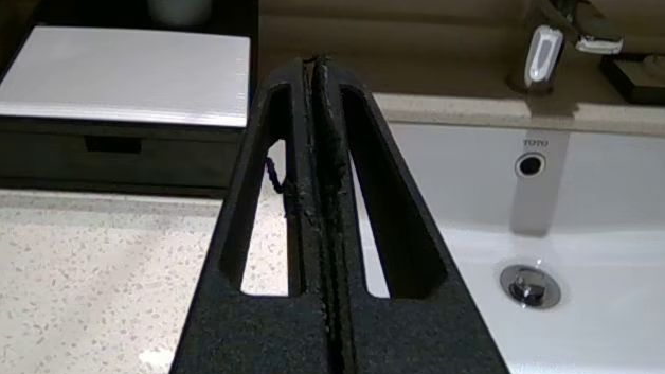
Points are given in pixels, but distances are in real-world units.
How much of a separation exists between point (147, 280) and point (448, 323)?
40.4 cm

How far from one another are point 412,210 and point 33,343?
0.378 m

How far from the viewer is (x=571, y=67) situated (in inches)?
29.77

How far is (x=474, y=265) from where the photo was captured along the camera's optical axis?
2.375 ft

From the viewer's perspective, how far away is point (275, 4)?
709 mm

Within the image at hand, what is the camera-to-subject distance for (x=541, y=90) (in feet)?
2.351

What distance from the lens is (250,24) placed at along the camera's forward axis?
630 mm

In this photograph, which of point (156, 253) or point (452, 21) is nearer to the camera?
point (156, 253)

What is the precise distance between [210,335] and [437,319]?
27 millimetres

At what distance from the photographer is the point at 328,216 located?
99 mm

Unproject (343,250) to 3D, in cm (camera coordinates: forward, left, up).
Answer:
(9.4, -0.1, -0.8)

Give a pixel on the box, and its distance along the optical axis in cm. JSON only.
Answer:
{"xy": [115, 92], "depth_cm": 51.2}

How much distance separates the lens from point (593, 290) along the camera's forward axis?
0.716 m

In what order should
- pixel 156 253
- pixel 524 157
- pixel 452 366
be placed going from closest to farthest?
pixel 452 366, pixel 156 253, pixel 524 157

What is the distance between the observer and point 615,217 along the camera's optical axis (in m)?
0.752

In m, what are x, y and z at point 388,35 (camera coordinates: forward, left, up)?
(0.730, -0.058, 0.161)

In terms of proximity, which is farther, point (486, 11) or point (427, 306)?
point (486, 11)

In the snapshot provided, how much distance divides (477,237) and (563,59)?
0.212m
